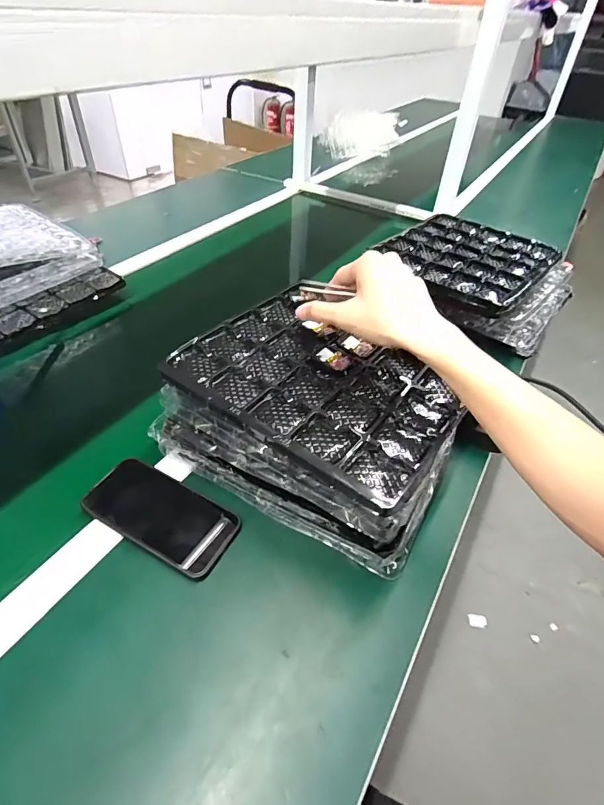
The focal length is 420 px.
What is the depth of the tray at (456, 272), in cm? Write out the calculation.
Opposite edges: (384, 240), (536, 284)
True size ≈ 28.5 cm
Size in pixels = √((536 - 384)² + (284 - 240)²) = 158 px
Distance from the camera = focal length × true size / size in pixels = 420 × 28.5 / 158 = 75.8 cm
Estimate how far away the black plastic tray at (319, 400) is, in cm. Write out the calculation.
Opposite edges: (180, 347), (411, 488)
True size ≈ 29.6 cm
Size in pixels = √((411 - 180)² + (488 - 347)²) = 271 px
Distance from the camera = focal length × true size / size in pixels = 420 × 29.6 / 271 = 45.9 cm
